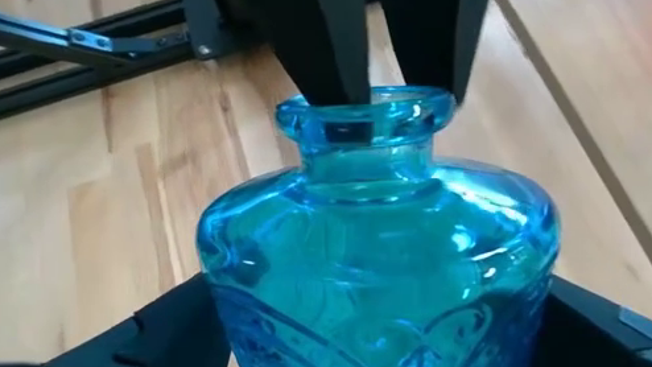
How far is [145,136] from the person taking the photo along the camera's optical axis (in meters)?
0.431

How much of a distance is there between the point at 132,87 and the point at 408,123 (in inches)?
17.74

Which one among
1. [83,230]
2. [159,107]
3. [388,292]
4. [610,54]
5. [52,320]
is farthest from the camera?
[159,107]

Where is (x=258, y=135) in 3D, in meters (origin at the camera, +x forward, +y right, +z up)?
(0.421, -0.066, 0.047)

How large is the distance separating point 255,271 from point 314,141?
25mm

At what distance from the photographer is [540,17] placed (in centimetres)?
26.7

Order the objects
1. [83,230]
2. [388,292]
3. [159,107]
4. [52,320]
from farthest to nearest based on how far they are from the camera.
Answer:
[159,107]
[83,230]
[52,320]
[388,292]

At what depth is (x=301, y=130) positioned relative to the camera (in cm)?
7.8

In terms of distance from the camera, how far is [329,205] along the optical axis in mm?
74

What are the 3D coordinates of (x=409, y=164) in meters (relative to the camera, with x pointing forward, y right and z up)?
(0.075, 0.015, 0.003)

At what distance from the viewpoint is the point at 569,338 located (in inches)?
2.93

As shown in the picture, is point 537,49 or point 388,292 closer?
point 388,292

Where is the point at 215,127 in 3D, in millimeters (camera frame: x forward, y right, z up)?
(428, -110, 55)

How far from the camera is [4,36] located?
1.225ft

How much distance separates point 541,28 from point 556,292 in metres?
0.231

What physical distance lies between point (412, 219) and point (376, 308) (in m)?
0.016

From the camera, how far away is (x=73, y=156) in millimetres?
429

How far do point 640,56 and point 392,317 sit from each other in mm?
270

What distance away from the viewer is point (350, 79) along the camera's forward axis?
74mm

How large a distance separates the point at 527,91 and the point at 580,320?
36.4cm

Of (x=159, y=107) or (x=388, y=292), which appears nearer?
(x=388, y=292)

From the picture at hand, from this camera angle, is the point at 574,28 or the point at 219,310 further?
the point at 574,28

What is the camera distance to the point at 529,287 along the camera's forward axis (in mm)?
68
